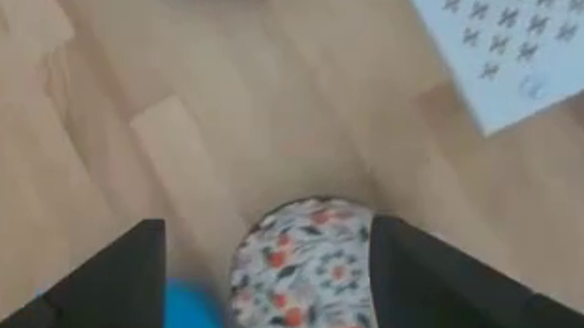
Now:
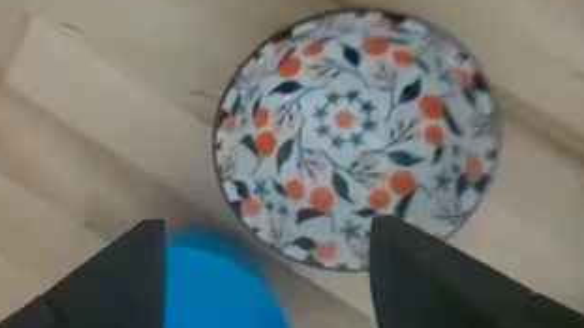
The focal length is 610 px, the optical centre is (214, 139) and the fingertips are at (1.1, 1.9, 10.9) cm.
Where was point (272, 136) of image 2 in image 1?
[283, 256]
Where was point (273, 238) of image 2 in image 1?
[247, 324]
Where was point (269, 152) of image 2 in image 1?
[276, 266]
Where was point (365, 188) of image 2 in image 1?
[327, 326]
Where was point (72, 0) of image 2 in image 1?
[205, 99]
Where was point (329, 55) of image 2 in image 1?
[349, 225]
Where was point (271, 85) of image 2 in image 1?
[301, 223]
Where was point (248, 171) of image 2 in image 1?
[255, 271]
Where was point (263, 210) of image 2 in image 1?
[251, 302]
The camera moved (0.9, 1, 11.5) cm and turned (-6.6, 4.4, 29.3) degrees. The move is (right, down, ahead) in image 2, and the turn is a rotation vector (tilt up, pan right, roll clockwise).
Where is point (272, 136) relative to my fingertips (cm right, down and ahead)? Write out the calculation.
Match in image 1: (283, 256)
Lens distortion: small
With the camera's turn undone = (283, 256) rotated by (6.6, -4.4, -29.3) degrees = (267, 151)
Disparity in y = 151 − 136 = 15 px
Pixels from centre = 151 − 139 = 12 px
Depth = (focal length × move down − pixels from centre × move ahead) / disparity = (610 × 1 − 12 × 11.5) / 15 = (610 − 138) / 15 = 472 / 15 = 31.5 cm
Right of the camera = (x − centre x) × depth / focal length = (272 − 214) × 31.5 / 610 = 3.0 cm
Down from the camera = (y − centre y) × depth / focal length = (136 − 139) × 31.5 / 610 = -0.2 cm
From the fingertips = (right, down, depth) − fingertips = (3.0, -0.2, 31.5) − (1.1, 1.9, 10.9) = (1.9, -2.1, 20.6) cm
Between the fingers? no
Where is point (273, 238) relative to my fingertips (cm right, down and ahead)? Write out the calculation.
Match in image 1: (247, 324)
Lens distortion: small
With the camera's turn undone = (247, 324) rotated by (6.6, -4.4, -29.3) degrees = (268, 225)
Disparity in y = 225 − 238 = -13 px
Pixels from centre = 225 − 139 = 86 px
Depth = (focal length × move down − pixels from centre × move ahead) / disparity = (610 × 1 − 86 × 11.5) / (-13) = (610 − 989) / (-13) = -379 / (-13) = 29.2 cm
Right of the camera = (x − centre x) × depth / focal length = (273 − 214) × 29.2 / 610 = 2.8 cm
Down from the camera = (y − centre y) × depth / focal length = (238 − 139) × 29.2 / 610 = 4.7 cm
From the fingertips = (right, down, depth) − fingertips = (2.8, 4.7, 29.2) − (1.1, 1.9, 10.9) = (1.7, 2.8, 18.3) cm
Between the fingers? no
